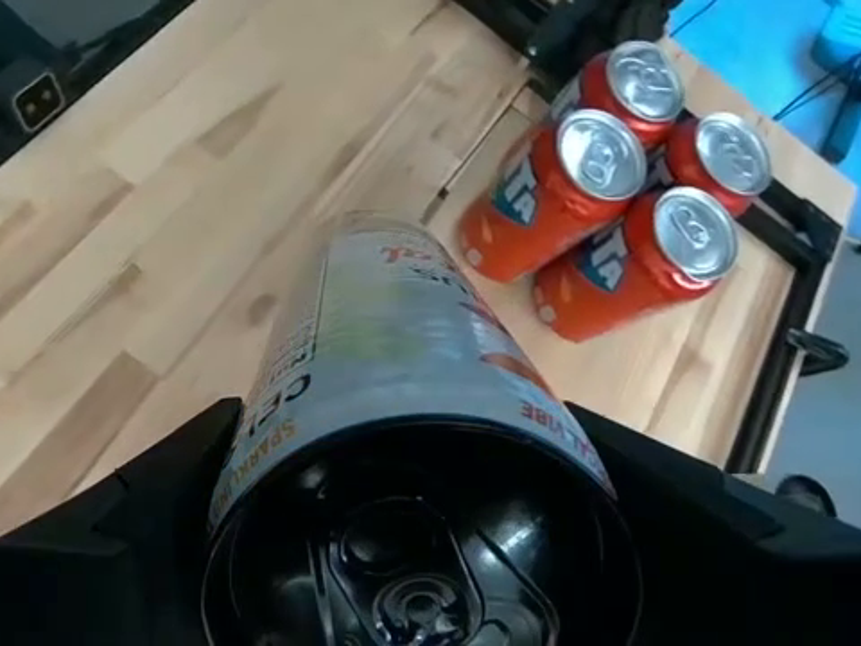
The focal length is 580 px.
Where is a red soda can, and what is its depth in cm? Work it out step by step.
Location: (625, 83)
Opposite edges: (578, 73), (682, 106)
Apparent span = sqrt((682 - 578)^2 + (106 - 73)^2) = 109 px
Actual span ≈ 6.3 cm
Depth = focal length * actual span / apparent span = 580 * 6.3 / 109 = 33.5 cm
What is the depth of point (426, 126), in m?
0.62
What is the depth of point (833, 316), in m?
1.90
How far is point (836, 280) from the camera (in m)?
1.95
